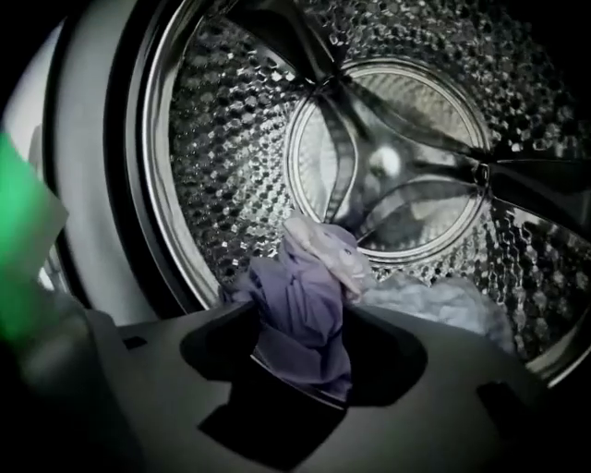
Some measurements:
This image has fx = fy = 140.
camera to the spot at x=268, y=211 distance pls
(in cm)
About 32.4 centimetres.
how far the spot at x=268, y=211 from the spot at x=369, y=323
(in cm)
Close to 30.3 centimetres.
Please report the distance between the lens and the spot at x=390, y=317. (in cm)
It's about 6.1 centimetres away.
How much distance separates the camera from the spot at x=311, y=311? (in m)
That's 0.109 metres.
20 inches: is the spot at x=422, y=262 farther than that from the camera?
no
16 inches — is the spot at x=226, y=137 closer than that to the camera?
yes
